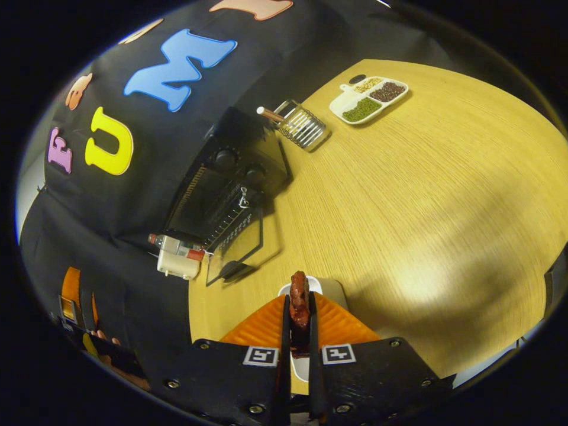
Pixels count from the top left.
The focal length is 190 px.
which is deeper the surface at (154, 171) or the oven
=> surface at (154, 171)
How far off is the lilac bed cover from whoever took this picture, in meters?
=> lilac bed cover not found
